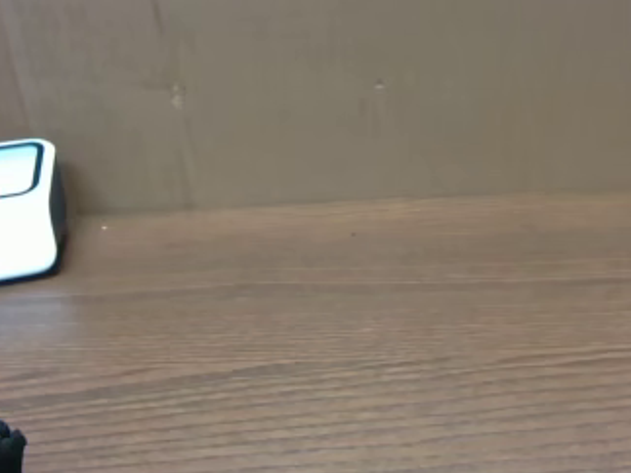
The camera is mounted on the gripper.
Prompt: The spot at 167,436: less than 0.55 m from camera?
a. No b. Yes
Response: b

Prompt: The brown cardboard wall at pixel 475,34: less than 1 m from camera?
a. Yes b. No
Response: a

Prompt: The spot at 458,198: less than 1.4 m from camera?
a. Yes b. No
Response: a

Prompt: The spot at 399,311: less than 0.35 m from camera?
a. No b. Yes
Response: a

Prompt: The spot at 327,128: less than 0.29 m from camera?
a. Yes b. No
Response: b

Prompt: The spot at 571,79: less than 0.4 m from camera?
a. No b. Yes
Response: a

